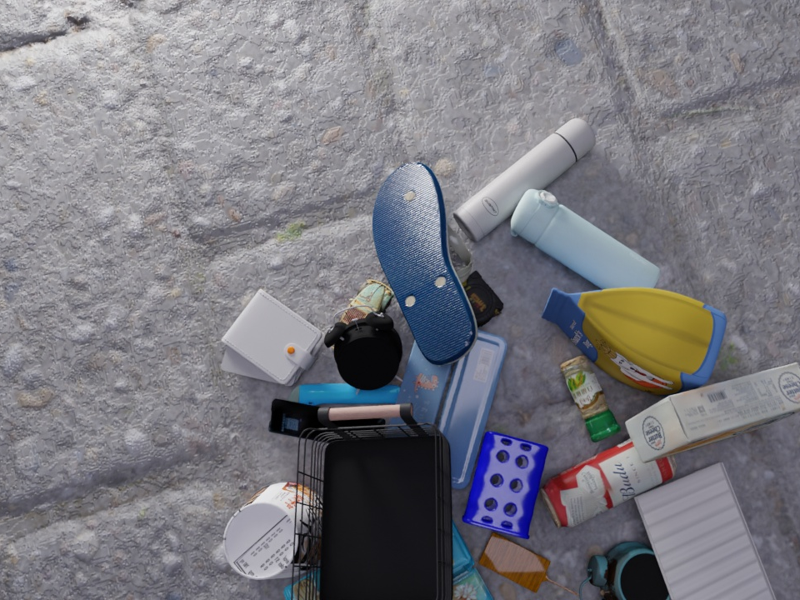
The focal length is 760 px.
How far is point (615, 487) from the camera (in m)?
0.938
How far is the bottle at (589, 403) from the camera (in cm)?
100.2
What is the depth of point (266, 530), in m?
0.869
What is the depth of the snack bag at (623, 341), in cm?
96.0
